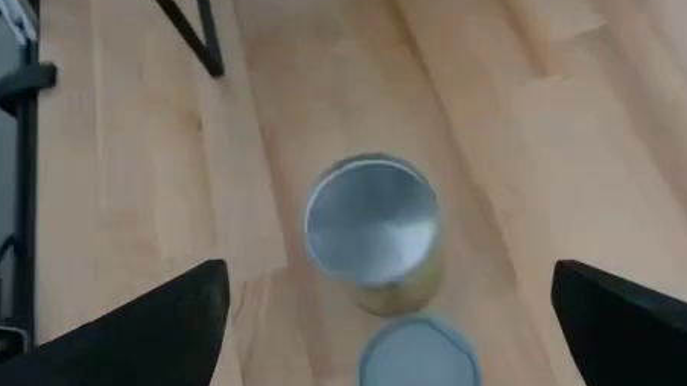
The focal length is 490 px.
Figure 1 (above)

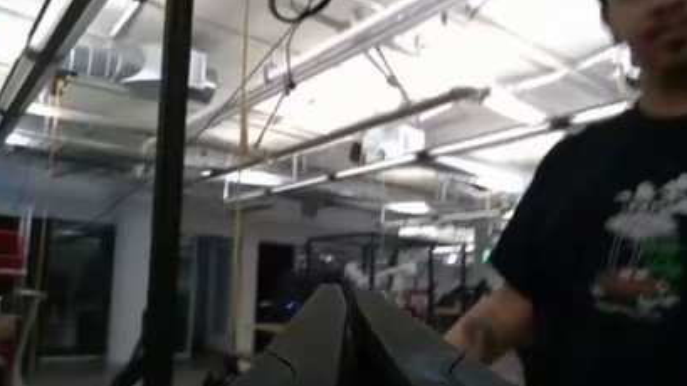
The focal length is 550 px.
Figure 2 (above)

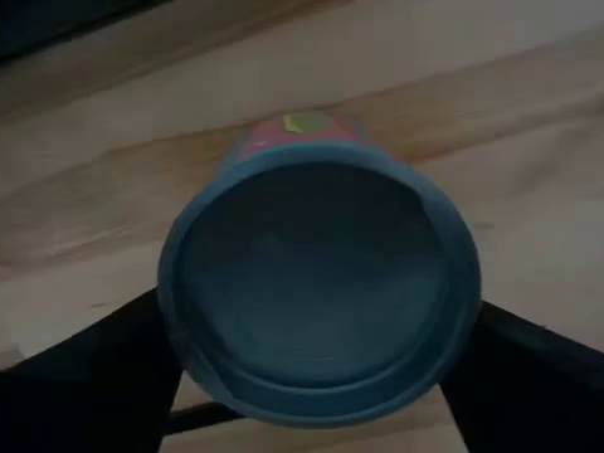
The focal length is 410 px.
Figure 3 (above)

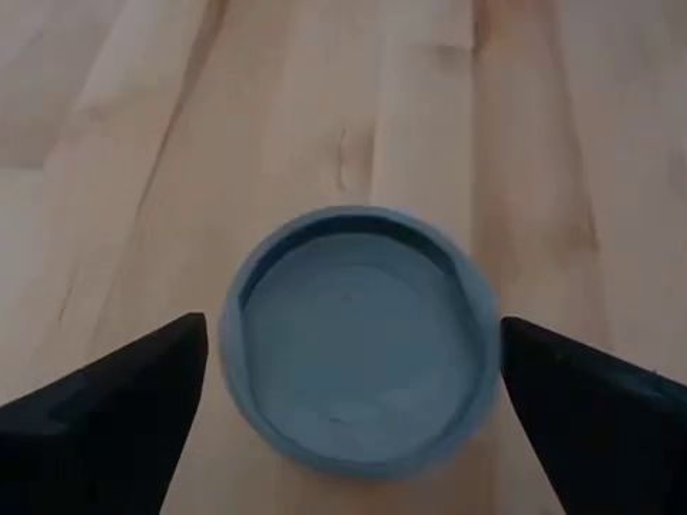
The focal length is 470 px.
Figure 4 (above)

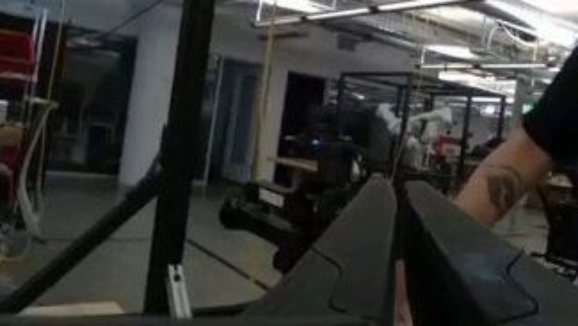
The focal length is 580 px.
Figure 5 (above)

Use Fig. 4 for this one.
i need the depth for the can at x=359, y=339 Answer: approx. 11 cm
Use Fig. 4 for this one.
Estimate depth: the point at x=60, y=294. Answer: approx. 16 cm
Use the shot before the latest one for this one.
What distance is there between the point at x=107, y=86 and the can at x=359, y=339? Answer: approx. 18 cm
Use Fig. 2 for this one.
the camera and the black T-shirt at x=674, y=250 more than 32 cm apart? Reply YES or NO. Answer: YES
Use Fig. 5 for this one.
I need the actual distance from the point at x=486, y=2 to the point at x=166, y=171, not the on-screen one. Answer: approx. 436 cm
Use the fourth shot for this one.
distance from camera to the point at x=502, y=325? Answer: approx. 11 cm
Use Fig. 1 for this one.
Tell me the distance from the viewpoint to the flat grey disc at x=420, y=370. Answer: approx. 25 cm
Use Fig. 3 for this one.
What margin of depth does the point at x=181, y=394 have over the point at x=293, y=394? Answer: approx. 8 cm
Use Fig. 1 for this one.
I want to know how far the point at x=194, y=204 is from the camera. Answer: approx. 37 cm
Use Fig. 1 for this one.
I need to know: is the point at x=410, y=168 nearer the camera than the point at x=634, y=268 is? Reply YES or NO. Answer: YES
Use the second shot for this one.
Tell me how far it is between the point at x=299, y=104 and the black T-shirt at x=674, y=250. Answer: approx. 405 cm
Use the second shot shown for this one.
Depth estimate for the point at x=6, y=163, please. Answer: approx. 469 cm
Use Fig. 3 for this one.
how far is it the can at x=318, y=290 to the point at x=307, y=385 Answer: approx. 2 cm
